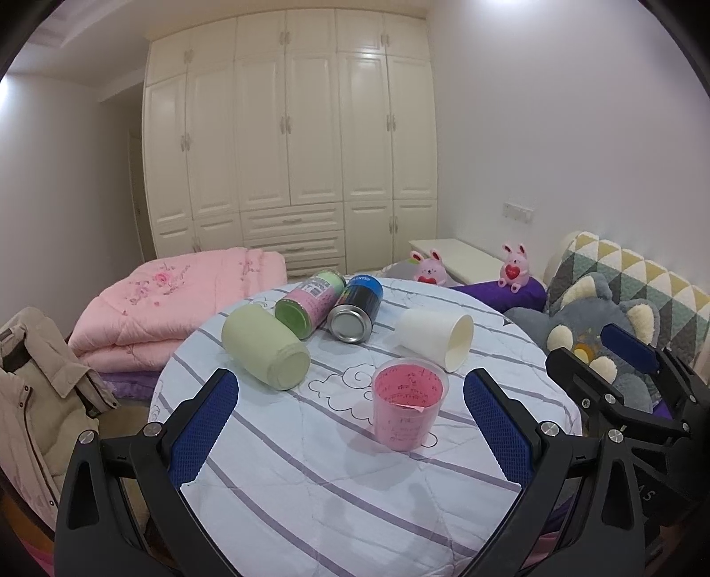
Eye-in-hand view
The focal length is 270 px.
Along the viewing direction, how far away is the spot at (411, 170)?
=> Maybe 2003 mm.
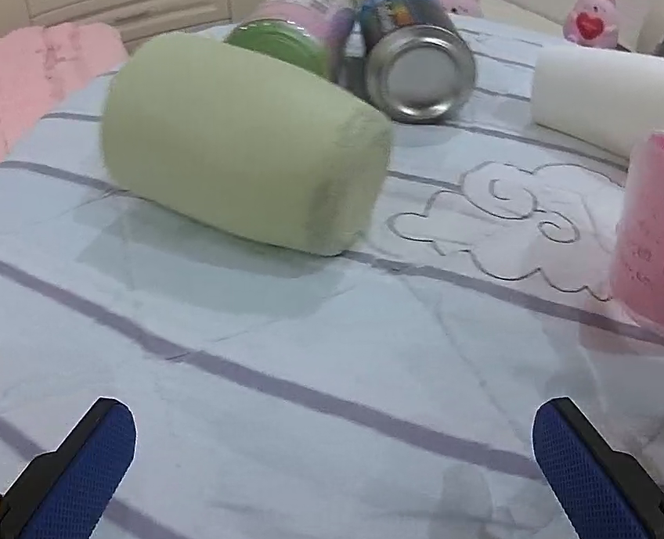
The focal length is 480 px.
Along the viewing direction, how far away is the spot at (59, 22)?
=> Maybe 1455 mm.
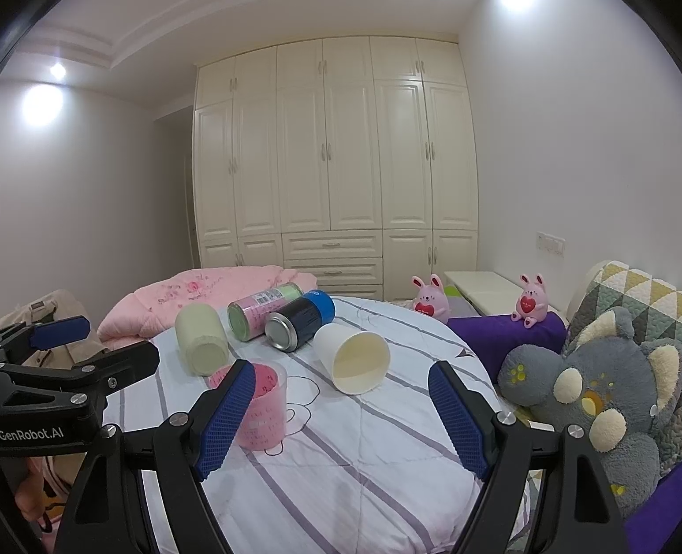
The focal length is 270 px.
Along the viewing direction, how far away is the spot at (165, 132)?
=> Maybe 2577 mm.
